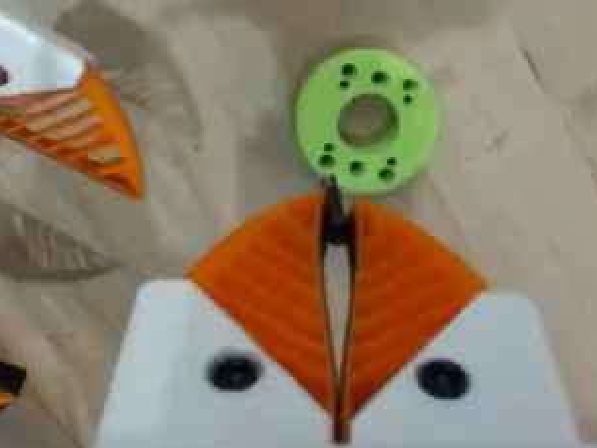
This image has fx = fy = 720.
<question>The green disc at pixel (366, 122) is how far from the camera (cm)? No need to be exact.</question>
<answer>about 45cm</answer>
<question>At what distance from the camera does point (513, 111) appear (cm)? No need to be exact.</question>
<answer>about 46cm</answer>
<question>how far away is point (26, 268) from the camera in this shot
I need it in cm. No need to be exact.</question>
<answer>about 47cm</answer>
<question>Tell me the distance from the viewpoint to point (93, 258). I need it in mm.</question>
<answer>about 473mm</answer>
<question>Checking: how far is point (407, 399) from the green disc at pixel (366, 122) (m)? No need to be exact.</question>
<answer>about 0.34m</answer>
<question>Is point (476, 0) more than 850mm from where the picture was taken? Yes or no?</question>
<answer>no</answer>
